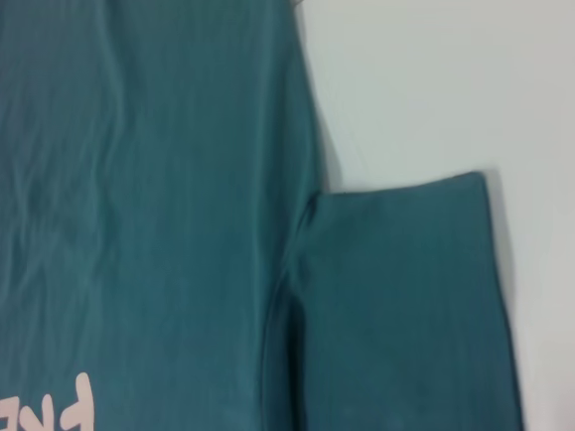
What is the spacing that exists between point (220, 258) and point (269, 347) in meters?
0.070

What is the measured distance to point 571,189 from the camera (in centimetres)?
22.5

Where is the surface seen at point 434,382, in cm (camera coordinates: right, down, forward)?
(5.6, 6.4, 23.1)

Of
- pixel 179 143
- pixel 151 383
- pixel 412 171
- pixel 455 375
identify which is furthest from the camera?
pixel 179 143

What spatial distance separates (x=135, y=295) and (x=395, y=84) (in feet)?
0.628

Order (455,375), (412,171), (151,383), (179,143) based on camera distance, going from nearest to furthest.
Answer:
(455,375) → (412,171) → (151,383) → (179,143)

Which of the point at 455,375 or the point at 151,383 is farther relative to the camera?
the point at 151,383

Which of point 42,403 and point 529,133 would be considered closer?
point 529,133

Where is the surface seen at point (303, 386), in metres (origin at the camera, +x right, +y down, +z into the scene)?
(0.007, 0.075, 0.264)

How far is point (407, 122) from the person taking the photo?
10.97 inches

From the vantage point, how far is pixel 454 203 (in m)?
0.250

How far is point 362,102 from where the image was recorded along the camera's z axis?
299mm

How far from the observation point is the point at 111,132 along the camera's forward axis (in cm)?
42.8

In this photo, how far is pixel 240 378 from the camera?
28.8 centimetres

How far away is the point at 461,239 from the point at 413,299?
0.101ft

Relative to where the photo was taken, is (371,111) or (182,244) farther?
(182,244)

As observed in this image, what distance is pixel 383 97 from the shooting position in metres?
0.292

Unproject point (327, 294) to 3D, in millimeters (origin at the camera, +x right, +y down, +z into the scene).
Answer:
(18, 36, 270)

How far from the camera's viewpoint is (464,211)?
24.6cm

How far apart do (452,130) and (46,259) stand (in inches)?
11.86

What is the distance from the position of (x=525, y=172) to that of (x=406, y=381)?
0.311ft

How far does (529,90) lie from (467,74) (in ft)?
0.099

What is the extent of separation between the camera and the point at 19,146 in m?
0.508
